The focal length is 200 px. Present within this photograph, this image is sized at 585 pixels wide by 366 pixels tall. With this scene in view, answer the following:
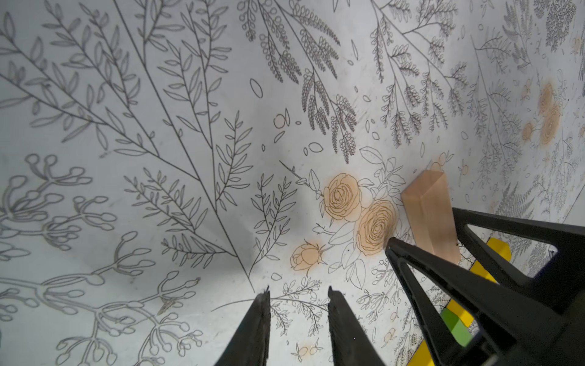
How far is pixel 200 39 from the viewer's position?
7.7cm

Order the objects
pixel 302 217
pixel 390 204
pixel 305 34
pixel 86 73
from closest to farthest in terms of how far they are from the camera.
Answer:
pixel 86 73 < pixel 305 34 < pixel 302 217 < pixel 390 204

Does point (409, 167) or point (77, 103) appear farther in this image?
point (409, 167)

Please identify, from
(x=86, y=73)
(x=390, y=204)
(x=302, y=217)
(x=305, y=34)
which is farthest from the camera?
(x=390, y=204)

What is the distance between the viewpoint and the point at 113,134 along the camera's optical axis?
72mm

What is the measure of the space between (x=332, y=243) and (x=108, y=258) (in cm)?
10.8

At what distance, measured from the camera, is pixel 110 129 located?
0.07 m

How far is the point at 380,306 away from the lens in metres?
0.17

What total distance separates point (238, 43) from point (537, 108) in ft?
0.97

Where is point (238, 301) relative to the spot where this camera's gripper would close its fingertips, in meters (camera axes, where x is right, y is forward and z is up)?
(-0.030, 0.013, -0.008)

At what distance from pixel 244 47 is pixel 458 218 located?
0.594ft

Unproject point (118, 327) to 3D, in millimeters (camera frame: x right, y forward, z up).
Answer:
(-75, 87, -57)

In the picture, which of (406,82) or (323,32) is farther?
(406,82)

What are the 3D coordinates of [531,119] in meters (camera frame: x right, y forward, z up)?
(0.241, 0.208, 0.061)

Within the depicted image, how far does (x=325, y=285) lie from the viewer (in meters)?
0.13

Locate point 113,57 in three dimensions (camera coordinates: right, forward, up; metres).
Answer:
(-0.060, 0.068, 0.039)

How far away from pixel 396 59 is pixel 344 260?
118mm

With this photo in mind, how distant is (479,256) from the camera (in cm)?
15.3

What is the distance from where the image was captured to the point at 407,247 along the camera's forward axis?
0.13 m

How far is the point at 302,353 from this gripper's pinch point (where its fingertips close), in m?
0.07

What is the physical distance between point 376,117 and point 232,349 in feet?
0.40

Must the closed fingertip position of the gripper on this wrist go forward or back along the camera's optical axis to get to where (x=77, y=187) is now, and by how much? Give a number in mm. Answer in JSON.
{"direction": "back", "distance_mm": 24}

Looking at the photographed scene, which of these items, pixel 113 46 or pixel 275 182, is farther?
pixel 275 182

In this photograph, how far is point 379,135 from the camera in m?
0.13

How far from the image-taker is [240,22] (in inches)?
3.22

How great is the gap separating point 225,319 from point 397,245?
0.11 m

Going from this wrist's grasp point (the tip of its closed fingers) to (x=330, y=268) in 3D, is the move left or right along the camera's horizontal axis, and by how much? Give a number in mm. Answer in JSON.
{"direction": "right", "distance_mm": 23}
